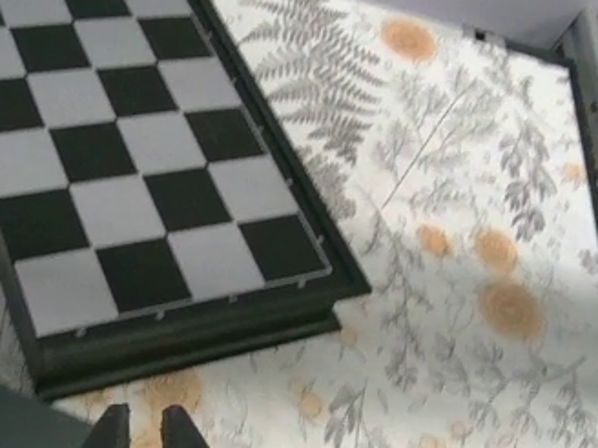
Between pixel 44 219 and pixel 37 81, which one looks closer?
pixel 44 219

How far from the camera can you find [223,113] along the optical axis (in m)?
0.414

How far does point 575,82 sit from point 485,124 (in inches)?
5.15

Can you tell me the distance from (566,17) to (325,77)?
0.261m

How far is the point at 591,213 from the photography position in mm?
532

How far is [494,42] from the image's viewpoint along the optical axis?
612 millimetres

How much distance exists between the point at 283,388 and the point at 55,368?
4.44 inches

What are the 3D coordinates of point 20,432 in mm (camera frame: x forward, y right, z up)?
(285, -107, -80)

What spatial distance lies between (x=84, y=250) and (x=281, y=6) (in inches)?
11.08

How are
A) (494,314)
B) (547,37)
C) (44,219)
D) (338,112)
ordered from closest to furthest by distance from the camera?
1. (44,219)
2. (494,314)
3. (338,112)
4. (547,37)

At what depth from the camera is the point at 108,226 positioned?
1.132ft

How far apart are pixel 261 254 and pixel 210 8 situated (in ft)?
0.557

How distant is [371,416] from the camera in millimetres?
379

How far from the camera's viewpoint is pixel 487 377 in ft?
1.375

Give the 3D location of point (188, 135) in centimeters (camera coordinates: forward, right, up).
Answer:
(39.6, -5.6, 4.4)

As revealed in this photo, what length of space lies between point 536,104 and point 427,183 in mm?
135

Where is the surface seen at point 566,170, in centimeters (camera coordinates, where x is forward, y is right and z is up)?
(54.8, 16.8, 3.2)

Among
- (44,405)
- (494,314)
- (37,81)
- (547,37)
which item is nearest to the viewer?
(44,405)

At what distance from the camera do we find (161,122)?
396mm

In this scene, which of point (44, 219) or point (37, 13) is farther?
point (37, 13)

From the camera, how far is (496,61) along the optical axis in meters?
0.599

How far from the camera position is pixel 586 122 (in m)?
0.611

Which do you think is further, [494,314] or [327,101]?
[327,101]
